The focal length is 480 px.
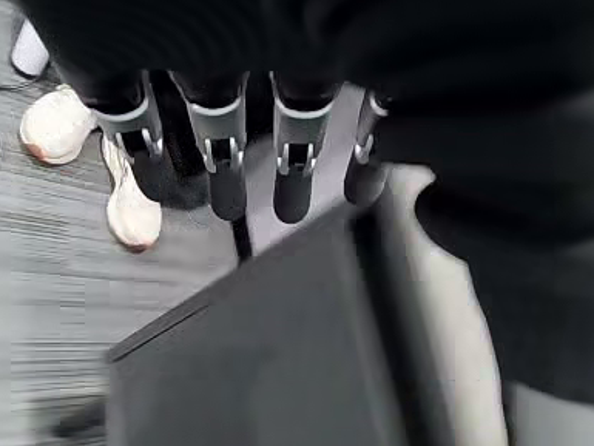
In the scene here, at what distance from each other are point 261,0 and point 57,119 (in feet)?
2.535

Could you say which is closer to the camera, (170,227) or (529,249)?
(529,249)

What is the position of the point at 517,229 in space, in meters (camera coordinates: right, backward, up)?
(0.029, -0.066, -0.001)

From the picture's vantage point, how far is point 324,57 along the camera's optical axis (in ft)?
0.247

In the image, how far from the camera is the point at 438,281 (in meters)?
0.264

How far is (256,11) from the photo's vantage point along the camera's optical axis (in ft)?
0.238

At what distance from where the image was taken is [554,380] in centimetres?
7.3

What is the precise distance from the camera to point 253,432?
0.328 meters

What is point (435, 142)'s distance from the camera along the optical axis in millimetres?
68

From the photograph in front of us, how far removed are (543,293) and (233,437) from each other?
1.056 feet

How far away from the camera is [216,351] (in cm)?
37.0

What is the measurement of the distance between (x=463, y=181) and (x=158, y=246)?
82.8 cm

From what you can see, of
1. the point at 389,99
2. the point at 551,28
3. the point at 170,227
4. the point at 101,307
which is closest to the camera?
the point at 551,28

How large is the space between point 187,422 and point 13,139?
0.598 meters

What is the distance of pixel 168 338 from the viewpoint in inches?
16.34

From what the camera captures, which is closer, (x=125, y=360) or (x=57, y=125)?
(x=125, y=360)

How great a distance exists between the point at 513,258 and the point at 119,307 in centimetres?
75.9

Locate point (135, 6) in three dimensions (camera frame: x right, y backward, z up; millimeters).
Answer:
(-24, -74, 32)

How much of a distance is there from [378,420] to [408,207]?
0.411ft

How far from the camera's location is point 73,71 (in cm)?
9.2

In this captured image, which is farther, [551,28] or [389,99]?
[389,99]

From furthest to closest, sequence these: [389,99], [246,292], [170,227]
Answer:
[170,227], [246,292], [389,99]

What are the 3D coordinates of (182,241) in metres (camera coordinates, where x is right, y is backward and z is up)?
(-0.217, -0.890, -0.036)
